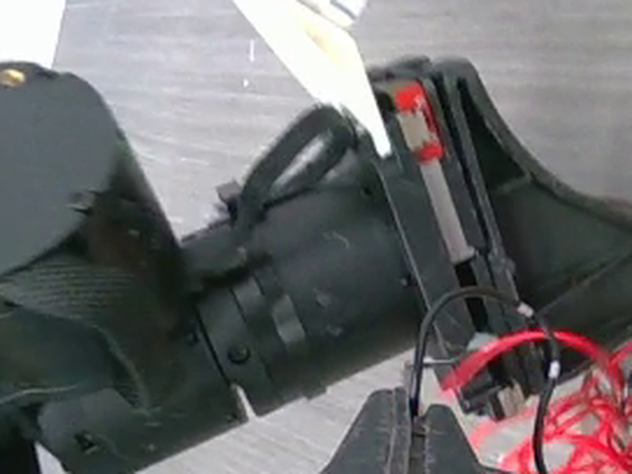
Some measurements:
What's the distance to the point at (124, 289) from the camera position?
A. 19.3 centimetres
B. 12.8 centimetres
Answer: A
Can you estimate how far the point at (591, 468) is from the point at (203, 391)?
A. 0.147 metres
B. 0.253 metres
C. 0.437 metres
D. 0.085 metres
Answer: A
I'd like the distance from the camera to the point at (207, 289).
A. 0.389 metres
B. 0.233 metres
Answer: B
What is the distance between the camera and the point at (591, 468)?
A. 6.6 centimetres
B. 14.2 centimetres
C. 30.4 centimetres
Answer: C
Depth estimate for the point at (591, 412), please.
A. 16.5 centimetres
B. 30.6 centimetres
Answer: B
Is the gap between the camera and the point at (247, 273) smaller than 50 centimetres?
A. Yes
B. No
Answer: A
